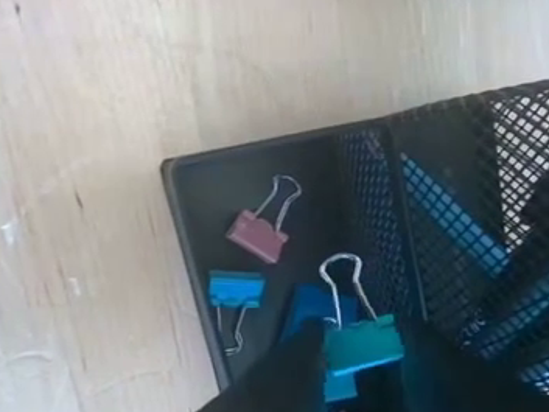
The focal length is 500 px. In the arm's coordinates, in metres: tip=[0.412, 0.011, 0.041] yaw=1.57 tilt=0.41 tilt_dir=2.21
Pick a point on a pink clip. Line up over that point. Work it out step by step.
Pink clip: at (260, 230)
Where the gripper would land: (308, 308)
Gap right in the picture ≈ -0.015 m
Gap up in the picture ≈ 0.024 m
Picture right, in the arm's axes = (cos(yaw), sin(yaw)) = (cos(1.57), sin(1.57)) = (0.001, 1.000)
Picture up, in the arm's axes = (-sin(yaw), cos(yaw)) = (-1.000, 0.001)
Move = gap right × picture right + gap up × picture up = -0.015 × (0.001, 1.000) + 0.024 × (-1.000, 0.001) = (-0.024, -0.015) m
Goal = tip + move = (0.412, 0.011) + (-0.024, -0.015) = (0.388, -0.004) m
Distance to move = √((-0.024)² + (-0.015)²) = 0.028 m
Lined up already (within 0.02 m)? 0.028 ≥ 0.02, so no
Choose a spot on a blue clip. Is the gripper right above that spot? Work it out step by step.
Blue clip: at (232, 289)
Where the gripper would land: (308, 308)
Gap right in the picture ≈ -0.023 m
Gap up in the picture ≈ 0.007 m
Picture right, in the arm's axes = (cos(yaw), sin(yaw)) = (cos(1.57), sin(1.57)) = (0.001, 1.000)
Picture up, in the arm's axes = (-sin(yaw), cos(yaw)) = (-1.000, 0.001)
Move = gap right × picture right + gap up × picture up = -0.023 × (0.001, 1.000) + 0.007 × (-1.000, 0.001) = (-0.007, -0.023) m
Goal = tip + move = (0.412, 0.011) + (-0.007, -0.023) = (0.405, -0.012) m
Distance to move = √((-0.007)² + (-0.023)²) = 0.024 m
Lined up (within 0.02 m)? 0.024 ≥ 0.02, so no
